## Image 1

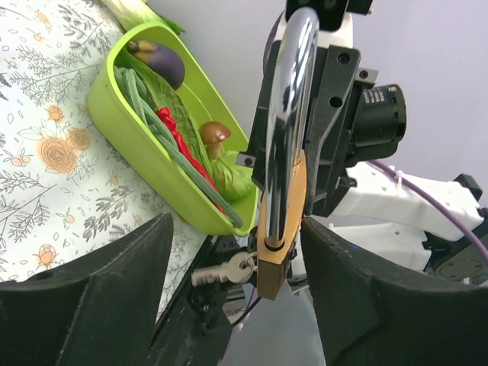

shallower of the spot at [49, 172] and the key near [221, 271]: the spot at [49, 172]
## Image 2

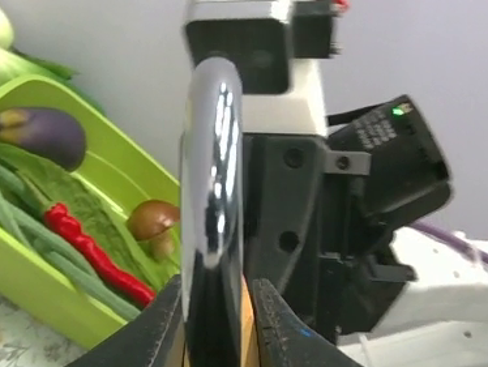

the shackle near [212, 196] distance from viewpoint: 8.4 cm
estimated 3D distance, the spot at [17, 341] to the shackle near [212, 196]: 42.0 cm
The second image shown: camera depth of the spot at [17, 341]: 43.1 cm
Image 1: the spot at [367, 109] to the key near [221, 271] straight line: 32.5 cm
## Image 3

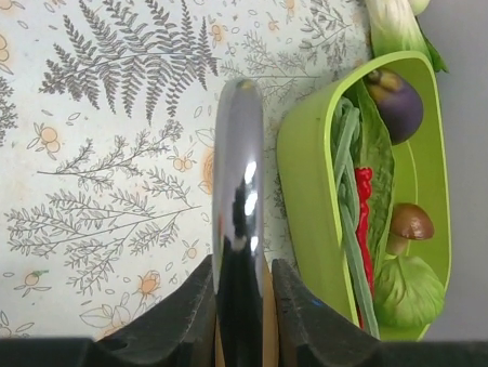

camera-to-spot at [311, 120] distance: 38.8 cm
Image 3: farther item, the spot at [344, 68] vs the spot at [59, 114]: the spot at [344, 68]
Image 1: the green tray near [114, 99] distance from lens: 35.2 cm
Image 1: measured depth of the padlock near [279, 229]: 12.4 cm
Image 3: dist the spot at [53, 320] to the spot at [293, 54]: 34.4 cm
